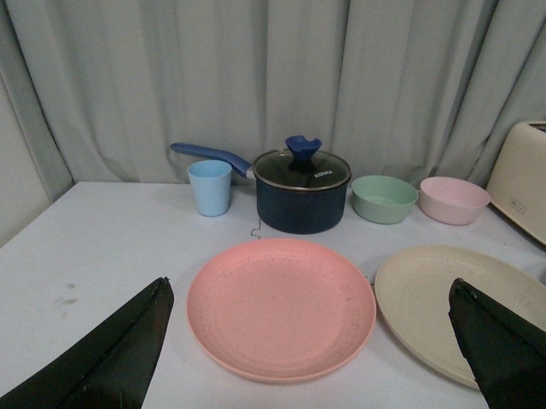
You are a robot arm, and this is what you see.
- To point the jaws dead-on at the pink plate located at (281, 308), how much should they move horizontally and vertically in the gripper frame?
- Right by 0.2 cm and down by 25.6 cm.
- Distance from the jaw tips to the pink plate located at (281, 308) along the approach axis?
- 23.5 cm.
